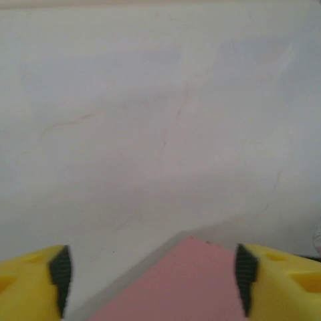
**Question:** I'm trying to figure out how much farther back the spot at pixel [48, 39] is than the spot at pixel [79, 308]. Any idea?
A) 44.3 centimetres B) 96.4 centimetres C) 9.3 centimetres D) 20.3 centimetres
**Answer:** D)

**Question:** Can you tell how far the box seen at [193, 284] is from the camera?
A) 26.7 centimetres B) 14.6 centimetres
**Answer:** A)

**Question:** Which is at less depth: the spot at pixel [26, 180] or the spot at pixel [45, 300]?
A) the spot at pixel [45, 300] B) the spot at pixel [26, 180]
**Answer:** A)

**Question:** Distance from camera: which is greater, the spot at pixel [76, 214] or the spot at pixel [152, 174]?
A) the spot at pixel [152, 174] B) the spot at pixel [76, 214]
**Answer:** A)

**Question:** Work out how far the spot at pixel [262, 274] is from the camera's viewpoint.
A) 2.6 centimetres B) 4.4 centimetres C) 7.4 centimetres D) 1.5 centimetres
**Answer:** C)

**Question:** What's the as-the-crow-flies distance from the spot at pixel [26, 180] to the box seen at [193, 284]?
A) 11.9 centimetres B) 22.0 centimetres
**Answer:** B)

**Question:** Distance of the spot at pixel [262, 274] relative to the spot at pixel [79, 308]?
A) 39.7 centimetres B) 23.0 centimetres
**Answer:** B)

